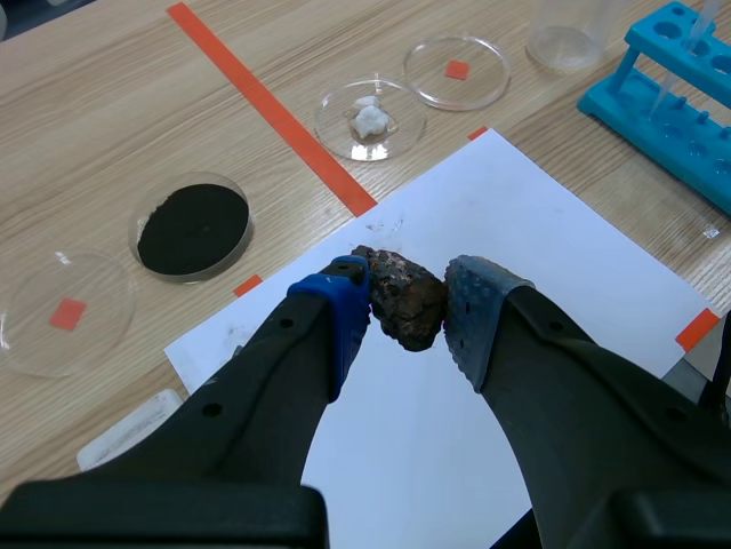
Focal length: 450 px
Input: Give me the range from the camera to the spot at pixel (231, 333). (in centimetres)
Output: Estimated at 29.2 cm.
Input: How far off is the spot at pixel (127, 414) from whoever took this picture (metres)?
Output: Maybe 0.272 m.
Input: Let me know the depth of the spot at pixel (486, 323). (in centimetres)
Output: Looks like 11.2 cm.
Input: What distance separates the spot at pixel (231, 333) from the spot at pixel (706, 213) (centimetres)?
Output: Best guess: 34.5 cm.
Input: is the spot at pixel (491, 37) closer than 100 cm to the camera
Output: yep
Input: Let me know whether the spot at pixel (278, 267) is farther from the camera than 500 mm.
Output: nope
